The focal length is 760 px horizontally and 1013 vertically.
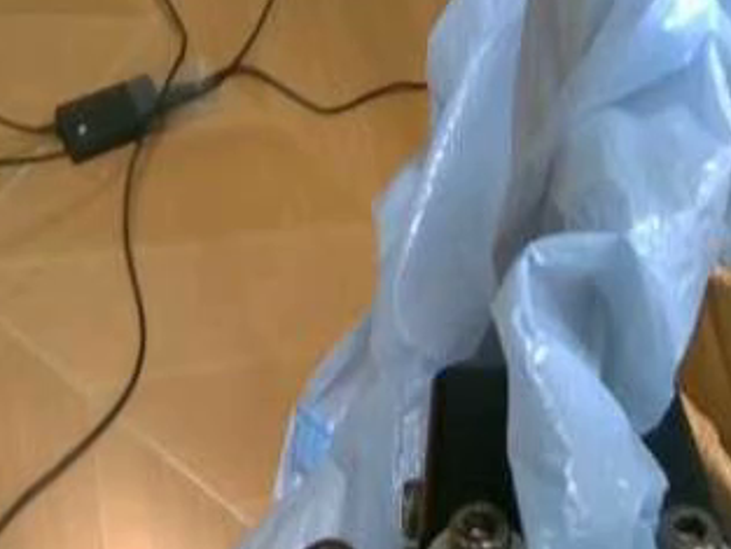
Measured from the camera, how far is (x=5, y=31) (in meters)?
1.070

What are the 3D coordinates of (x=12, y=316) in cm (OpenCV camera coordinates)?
(-39.6, 3.9, 93.2)

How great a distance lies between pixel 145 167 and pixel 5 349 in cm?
24.5

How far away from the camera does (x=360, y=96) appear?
1186 millimetres

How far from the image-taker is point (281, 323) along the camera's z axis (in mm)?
1012

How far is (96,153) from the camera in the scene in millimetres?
1027

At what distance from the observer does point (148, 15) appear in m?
1.136

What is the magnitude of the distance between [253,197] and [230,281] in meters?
0.104

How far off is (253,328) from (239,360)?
3.9 cm

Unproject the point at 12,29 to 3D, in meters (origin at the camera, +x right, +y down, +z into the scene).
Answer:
(-0.447, -0.234, 1.073)

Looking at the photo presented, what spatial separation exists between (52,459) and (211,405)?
6.85 inches

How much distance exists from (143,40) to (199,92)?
0.093 m

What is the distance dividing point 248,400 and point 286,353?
2.70 inches

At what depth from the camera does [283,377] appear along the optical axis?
0.983 m

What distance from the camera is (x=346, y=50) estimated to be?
3.979 feet

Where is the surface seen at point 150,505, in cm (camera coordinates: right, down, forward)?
(-23.7, 19.8, 88.8)

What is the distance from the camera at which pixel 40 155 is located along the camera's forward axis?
1.015 meters

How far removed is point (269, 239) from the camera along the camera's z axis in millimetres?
1055
